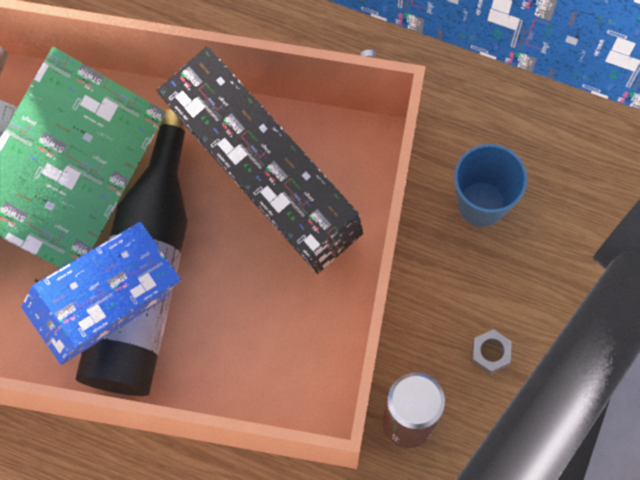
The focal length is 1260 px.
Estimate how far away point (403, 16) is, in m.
1.742
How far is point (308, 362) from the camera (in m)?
1.318
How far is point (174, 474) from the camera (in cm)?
128.8
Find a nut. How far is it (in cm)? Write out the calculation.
Location: (500, 343)
Edge pixels: (473, 340), (508, 363)
Span in pixels = √((508 − 473)² + (363 − 340)²) = 42 px
Actual span ≈ 4.3 cm
Distance from the camera = focal length × actual span / span in pixels = 1260 × 4.3 / 42 = 129.0 cm
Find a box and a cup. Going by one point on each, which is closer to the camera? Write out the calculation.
Box: at (262, 159), depth ≈ 118.3 cm
Cup: at (488, 183), depth ≈ 137.4 cm
Comparison: 118.3 < 137.4
Closer to the camera: box
